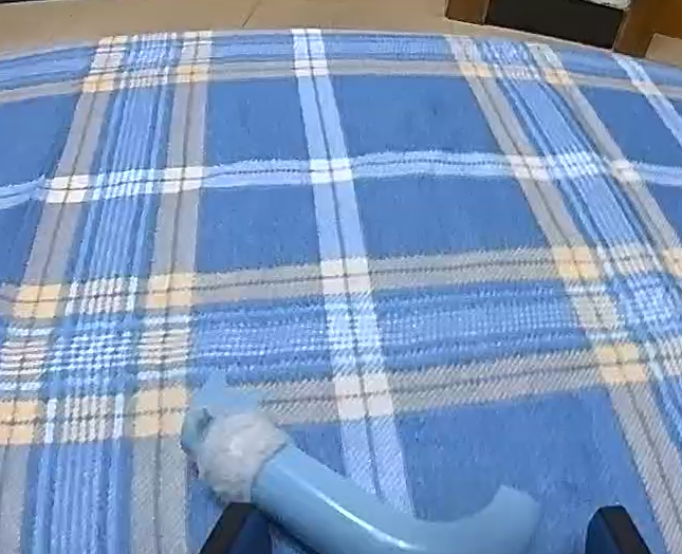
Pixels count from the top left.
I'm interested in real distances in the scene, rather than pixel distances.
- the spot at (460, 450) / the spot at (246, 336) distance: 59mm
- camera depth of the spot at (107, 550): 120mm
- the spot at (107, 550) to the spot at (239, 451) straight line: 36mm
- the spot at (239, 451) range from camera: 125mm
